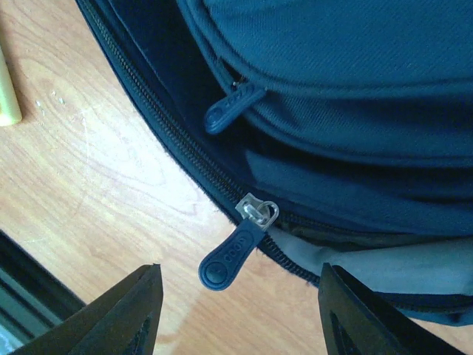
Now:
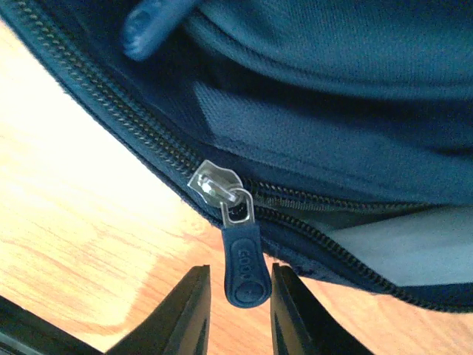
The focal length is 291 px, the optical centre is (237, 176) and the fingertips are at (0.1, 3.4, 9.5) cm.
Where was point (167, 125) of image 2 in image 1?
[227, 172]
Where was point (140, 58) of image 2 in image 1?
[214, 134]
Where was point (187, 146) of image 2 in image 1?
[238, 185]
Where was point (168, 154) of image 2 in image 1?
[226, 189]
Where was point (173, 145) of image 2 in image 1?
[229, 184]
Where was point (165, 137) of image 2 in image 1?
[225, 179]
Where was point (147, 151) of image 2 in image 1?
[212, 187]
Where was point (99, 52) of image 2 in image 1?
[190, 129]
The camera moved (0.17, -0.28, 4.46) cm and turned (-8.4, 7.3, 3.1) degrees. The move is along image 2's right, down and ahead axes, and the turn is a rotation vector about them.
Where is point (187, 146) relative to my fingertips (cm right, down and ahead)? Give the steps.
Same point in image 1: (238, 185)
Lens distortion: too large to triangulate
Estimated depth ≈ 8.9 cm
Right of the camera = (x − centre x) × depth / focal length = (187 − 237) × 8.9 / 291 = -1.5 cm
Down from the camera = (y − centre y) × depth / focal length = (146 − 176) × 8.9 / 291 = -0.9 cm
Offset = (right, down, depth) − fingertips = (-1.5, -0.9, 8.9) − (0.1, 3.4, 9.5) = (-1.6, -4.3, -0.6) cm
Between the fingers? no
